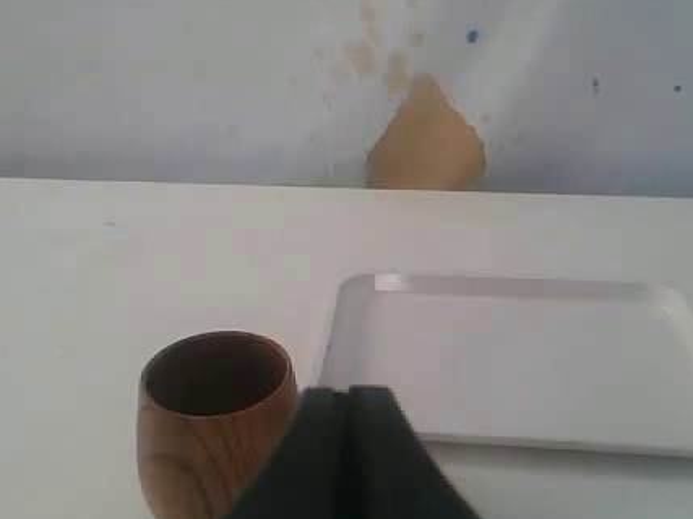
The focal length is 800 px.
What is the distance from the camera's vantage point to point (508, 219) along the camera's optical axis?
0.685 m

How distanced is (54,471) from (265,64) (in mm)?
436

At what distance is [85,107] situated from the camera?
76.1cm

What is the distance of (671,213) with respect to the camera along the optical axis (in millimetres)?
699

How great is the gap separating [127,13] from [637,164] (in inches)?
19.24

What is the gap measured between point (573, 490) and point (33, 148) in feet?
2.015

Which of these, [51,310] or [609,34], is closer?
[51,310]

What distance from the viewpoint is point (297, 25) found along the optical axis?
709 mm

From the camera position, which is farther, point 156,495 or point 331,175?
point 331,175

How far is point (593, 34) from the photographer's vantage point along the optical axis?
694mm

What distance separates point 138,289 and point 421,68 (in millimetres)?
327

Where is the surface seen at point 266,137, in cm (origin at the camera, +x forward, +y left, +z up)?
(76.0, 7.6, 11.8)

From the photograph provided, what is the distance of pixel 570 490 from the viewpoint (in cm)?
39.8

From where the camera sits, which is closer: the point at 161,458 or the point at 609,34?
the point at 161,458

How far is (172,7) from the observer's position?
70.9cm

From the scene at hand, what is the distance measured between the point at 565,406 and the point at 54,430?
0.918 feet

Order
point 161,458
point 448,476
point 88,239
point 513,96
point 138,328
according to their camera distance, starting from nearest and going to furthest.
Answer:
point 161,458 → point 448,476 → point 138,328 → point 88,239 → point 513,96

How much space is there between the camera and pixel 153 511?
354mm

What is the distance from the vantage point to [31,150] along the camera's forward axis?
78.8 centimetres

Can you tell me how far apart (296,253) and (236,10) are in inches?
9.55

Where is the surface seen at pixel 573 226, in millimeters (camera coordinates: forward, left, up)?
(673, -190, 28)

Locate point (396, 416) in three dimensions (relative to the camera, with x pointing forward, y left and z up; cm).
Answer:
(10.4, -0.6, -2.0)

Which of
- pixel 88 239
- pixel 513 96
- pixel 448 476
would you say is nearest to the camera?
pixel 448 476
